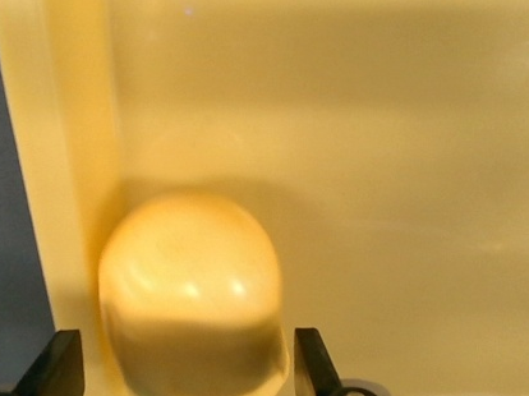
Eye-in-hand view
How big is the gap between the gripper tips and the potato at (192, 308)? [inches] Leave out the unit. 1.4
